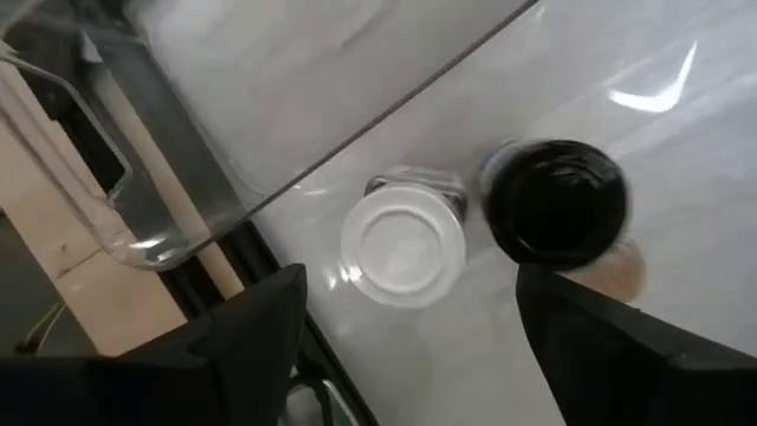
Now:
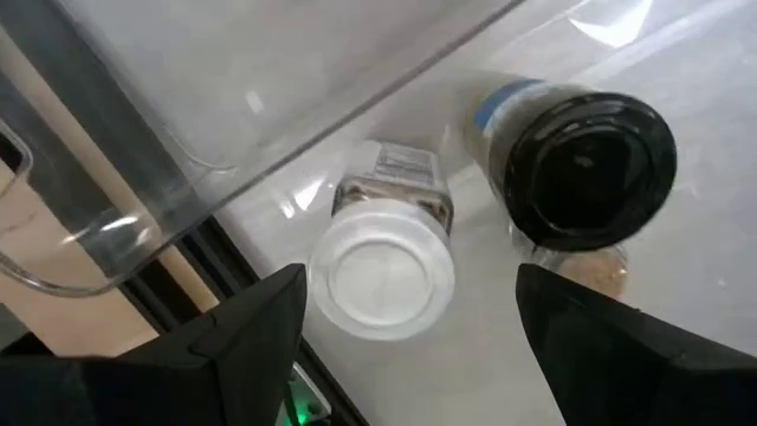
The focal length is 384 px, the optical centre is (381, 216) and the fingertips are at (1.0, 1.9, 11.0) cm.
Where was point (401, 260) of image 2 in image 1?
[420, 229]
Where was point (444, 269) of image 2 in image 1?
[457, 243]
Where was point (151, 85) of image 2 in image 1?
[225, 129]
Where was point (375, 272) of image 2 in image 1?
[396, 239]
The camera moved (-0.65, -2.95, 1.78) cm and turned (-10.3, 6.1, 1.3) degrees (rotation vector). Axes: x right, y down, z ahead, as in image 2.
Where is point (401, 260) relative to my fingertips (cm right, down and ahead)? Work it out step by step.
In image 1: (420, 229)
Lens distortion: small
With the camera's turn undone = (420, 229) rotated by (10.3, -6.1, -1.3) degrees = (379, 159)
Shift in y = 159 - 260 = -101 px
Pixels from centre = 159 - 216 = -57 px
Depth = (focal length * move down - pixels from centre * move ahead) / shift = (384 * (-2.95) - (-57) * 1.78) / (-101) = (-1132.8 - (-101.46)) / (-101) = -1031.34 / (-101) = 10.2 cm
Right of the camera = (x - centre x) * depth / focal length = (401 - 381) * 10.2 / 384 = 0.5 cm
Down from the camera = (y - centre y) * depth / focal length = (260 - 216) * 10.2 / 384 = 1.2 cm
From the fingertips = (right, down, depth) - fingertips = (0.5, 1.2, 10.2) - (1.0, 1.9, 11.0) = (-0.5, -0.7, -0.8) cm
Between the fingers? yes
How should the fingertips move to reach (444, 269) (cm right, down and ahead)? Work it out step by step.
In image 1: (457, 243)
Lens distortion: small
With the camera's turn undone = (457, 243) rotated by (10.3, -6.1, -1.3) degrees = (415, 173)
Shift in y = 173 - 269 = -96 px
Pixels from centre = 173 - 216 = -43 px
Depth = (focal length * move down - pixels from centre * move ahead) / shift = (384 * (-2.95) - (-43) * 1.78) / (-96) = (-1132.8 - (-76.54)) / (-96) = -1056.26 / (-96) = 11.0 cm
Right of the camera = (x - centre x) * depth / focal length = (444 - 381) * 11.0 / 384 = 1.8 cm
Down from the camera = (y - centre y) * depth / focal length = (269 - 216) * 11.0 / 384 = 1.5 cm
From the fingertips = (right, down, depth) - fingertips = (1.8, 1.5, 11.0) - (1.0, 1.9, 11.0) = (0.8, -0.4, 0.0) cm
Between the fingers? yes
